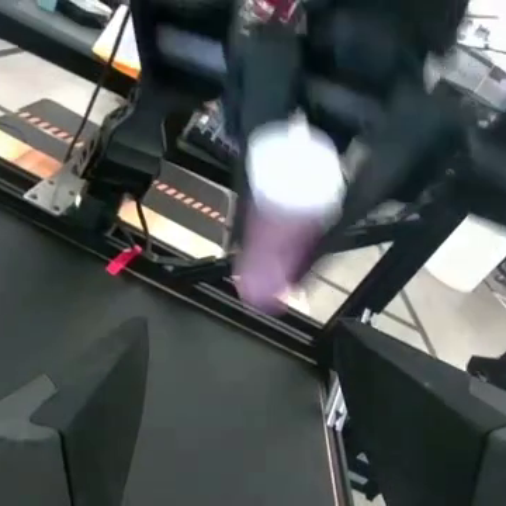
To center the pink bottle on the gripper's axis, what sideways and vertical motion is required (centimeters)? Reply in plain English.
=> The move is 1.5 cm right and 3.6 cm up.
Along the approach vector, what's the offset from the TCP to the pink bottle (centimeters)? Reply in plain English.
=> Roughly 3.0 cm ahead of the tips.
